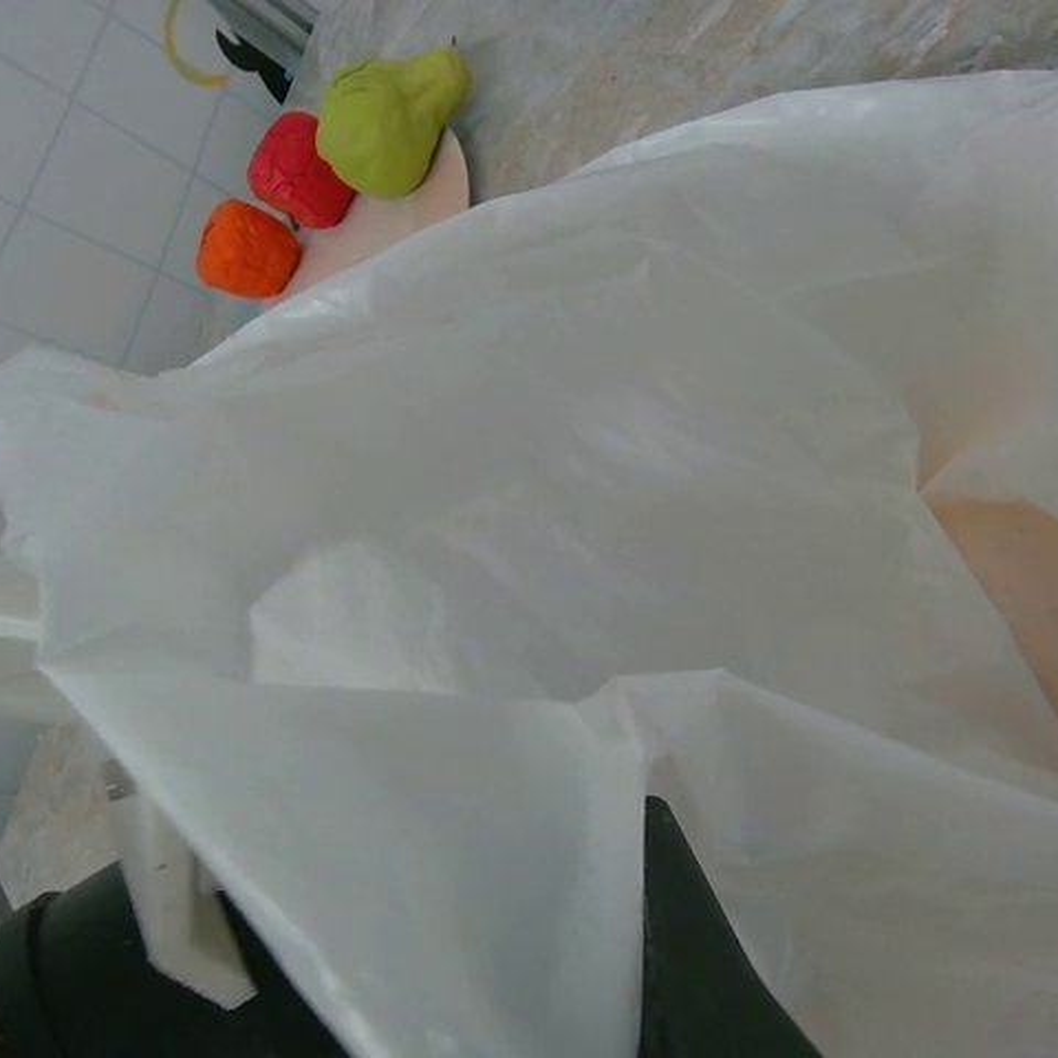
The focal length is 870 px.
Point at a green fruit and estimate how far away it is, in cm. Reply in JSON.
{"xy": [386, 109], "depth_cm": 43.8}
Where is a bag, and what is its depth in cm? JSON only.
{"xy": [812, 472], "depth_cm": 25.6}
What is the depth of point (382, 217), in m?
0.501
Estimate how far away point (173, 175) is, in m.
0.693
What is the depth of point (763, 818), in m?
0.199
